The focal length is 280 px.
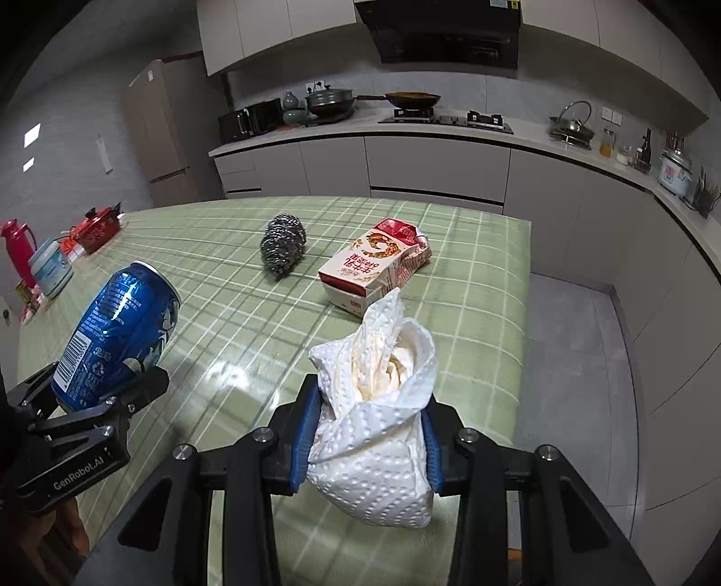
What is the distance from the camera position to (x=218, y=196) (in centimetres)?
201.3

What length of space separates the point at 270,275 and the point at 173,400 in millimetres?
167

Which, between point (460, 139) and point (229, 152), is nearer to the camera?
point (460, 139)

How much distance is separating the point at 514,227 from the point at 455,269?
0.138 metres

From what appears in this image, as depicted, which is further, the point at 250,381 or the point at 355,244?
the point at 355,244

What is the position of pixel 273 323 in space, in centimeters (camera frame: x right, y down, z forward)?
(-8.1, 1.2, 24.0)

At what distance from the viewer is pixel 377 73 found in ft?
4.483

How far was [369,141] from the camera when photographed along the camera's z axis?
129.2cm

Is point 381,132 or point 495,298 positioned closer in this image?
point 495,298

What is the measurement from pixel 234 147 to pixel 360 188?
1.025 m

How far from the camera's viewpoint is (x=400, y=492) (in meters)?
0.071

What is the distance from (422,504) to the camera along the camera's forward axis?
0.070 meters

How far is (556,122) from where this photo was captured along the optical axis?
1.009 meters

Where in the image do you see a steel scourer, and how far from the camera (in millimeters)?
(283, 247), 273 millimeters

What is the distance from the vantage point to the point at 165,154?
154.7 centimetres

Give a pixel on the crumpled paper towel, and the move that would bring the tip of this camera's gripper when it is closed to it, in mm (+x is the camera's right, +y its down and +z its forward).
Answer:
[379,406], offset (4, -7, -47)

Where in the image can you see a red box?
(97, 228)

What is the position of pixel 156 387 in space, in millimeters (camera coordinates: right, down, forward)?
(-127, 47, 130)

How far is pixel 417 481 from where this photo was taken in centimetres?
7.3

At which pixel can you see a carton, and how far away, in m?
(374, 266), 0.229 m

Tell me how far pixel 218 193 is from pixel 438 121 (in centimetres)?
184.1

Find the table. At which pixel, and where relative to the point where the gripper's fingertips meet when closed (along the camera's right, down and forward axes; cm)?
(473, 325), offset (8.8, -2.5, 8.2)
